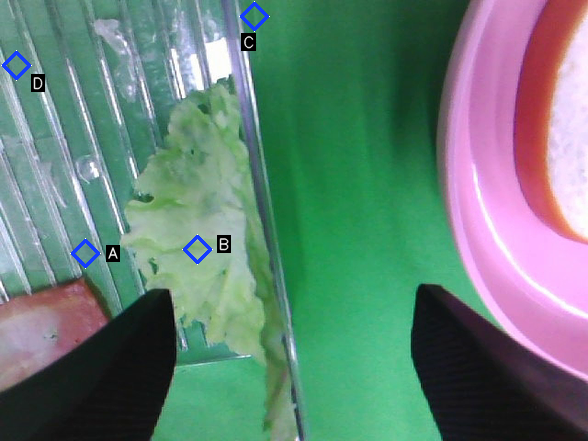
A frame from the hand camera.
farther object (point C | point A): point A
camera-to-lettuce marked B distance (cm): 18.8
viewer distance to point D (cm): 16.5
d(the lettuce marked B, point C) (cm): 7.7
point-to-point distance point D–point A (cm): 6.2
